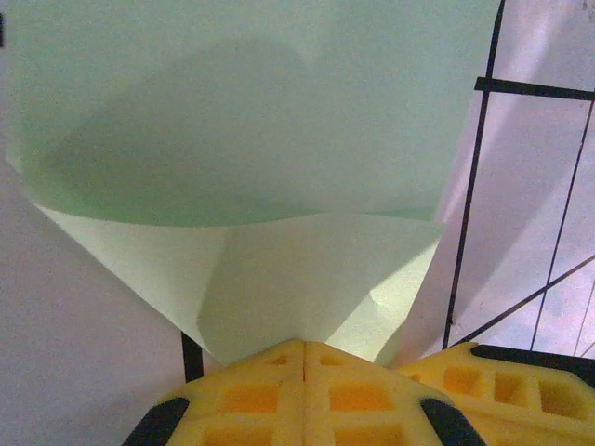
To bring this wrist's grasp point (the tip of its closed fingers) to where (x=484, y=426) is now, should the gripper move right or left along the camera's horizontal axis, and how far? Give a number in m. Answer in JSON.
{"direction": "right", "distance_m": 0.046}

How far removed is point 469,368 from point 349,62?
9.4 cm

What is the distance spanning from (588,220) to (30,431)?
0.891 feet

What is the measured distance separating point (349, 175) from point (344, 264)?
0.023m

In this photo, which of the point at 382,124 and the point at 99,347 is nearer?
the point at 99,347

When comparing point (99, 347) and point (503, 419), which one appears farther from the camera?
point (503, 419)

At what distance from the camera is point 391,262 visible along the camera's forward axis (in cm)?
10.5

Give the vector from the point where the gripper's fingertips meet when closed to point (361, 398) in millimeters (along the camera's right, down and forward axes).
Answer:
(11, -1, -23)

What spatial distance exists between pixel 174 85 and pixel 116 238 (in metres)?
0.027

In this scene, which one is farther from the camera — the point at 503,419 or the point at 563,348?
the point at 563,348

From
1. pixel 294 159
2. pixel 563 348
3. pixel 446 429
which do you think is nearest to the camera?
pixel 446 429

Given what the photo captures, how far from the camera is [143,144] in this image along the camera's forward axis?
5.9cm

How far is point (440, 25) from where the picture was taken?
95 millimetres

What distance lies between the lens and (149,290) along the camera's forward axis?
65 mm

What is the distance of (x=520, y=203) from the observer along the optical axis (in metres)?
0.153

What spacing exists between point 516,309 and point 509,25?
5.25 inches

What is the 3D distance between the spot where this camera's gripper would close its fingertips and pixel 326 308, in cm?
1.4

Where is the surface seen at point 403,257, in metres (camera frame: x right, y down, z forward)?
(0.032, 0.010, 0.108)

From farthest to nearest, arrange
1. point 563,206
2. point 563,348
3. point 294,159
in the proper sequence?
point 563,348
point 563,206
point 294,159

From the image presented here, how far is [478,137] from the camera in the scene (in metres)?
0.120

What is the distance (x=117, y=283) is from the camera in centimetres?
6.3

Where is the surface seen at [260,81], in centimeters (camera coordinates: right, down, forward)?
(-0.7, -2.7, 6.9)

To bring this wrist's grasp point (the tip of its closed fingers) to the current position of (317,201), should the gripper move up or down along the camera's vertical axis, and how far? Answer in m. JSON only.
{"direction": "up", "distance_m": 0.040}

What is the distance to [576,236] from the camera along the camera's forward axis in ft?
0.698

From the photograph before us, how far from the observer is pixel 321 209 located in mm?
86

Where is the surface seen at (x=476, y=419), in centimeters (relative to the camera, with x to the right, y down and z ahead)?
(4.6, 5.0, 9.3)

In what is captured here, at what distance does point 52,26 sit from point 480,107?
0.373 ft
